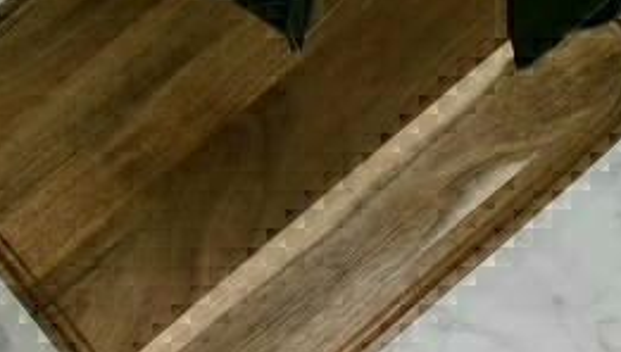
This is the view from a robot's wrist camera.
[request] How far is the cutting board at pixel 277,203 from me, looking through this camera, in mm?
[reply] 436
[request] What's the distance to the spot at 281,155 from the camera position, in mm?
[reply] 440
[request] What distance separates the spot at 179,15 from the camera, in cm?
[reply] 45.2
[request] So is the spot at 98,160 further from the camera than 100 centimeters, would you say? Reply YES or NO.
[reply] NO
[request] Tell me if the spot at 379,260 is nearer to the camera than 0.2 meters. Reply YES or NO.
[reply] NO
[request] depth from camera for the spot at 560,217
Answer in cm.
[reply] 45.3
